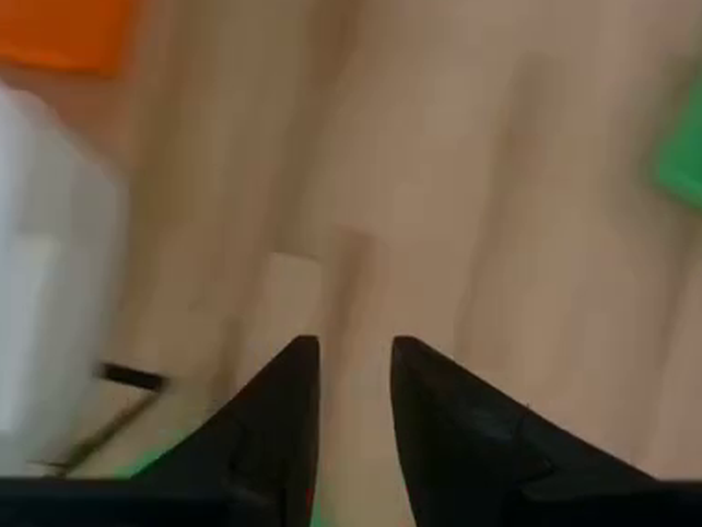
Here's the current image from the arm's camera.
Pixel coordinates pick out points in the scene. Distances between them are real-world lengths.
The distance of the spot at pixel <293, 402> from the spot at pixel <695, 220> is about 40.3 centimeters.
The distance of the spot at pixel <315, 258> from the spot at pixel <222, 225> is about 6.6 centimeters.
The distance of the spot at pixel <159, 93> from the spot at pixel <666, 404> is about 39.3 centimeters.
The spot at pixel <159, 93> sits 38.6 centimeters from the camera.
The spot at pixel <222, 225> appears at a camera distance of 39.0 centimeters.
